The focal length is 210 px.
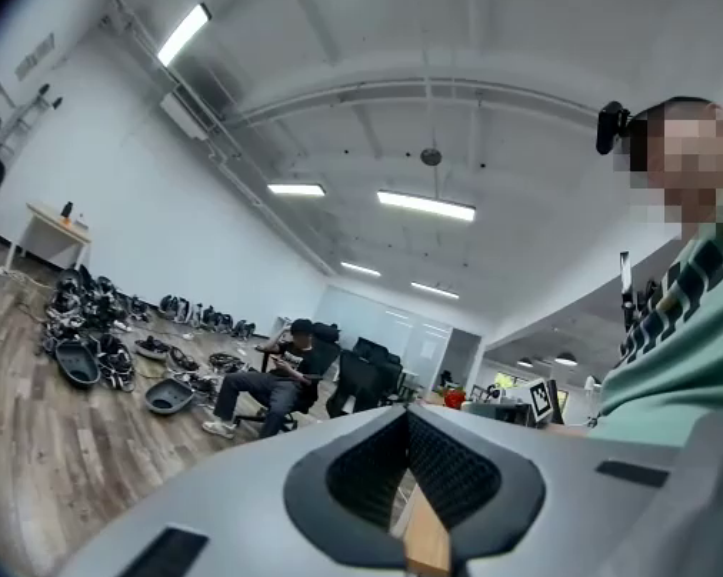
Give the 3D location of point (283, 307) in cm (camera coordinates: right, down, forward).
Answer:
(-222.5, 53.8, 612.8)

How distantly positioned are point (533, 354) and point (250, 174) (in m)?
8.728

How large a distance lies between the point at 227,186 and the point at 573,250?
18.780 feet

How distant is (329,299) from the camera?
21.778ft

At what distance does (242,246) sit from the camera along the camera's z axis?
4.557 meters

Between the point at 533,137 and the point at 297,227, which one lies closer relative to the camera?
the point at 533,137

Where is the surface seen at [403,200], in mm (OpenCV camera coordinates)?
(479, -1058, 2446)

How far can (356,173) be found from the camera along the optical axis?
11.588 ft

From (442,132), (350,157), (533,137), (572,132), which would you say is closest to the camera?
(572,132)

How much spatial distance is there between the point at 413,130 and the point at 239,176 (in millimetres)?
3106

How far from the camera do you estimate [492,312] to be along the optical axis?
5141 millimetres

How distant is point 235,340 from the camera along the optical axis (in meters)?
4.250

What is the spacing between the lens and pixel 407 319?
226.52 inches

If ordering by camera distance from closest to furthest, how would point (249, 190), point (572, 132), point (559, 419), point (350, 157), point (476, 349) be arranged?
point (559, 419), point (572, 132), point (350, 157), point (249, 190), point (476, 349)

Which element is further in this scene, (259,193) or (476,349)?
(476,349)

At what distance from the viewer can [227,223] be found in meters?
4.132

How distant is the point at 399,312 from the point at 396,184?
3474 mm

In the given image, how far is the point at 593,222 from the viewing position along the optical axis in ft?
4.422

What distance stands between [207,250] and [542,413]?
5.051 m

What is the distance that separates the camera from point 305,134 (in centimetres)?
306.0

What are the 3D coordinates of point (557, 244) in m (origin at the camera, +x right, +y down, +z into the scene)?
(2.729, -0.655, 2.258)

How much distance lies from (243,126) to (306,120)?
48.28 inches

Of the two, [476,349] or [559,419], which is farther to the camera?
[476,349]
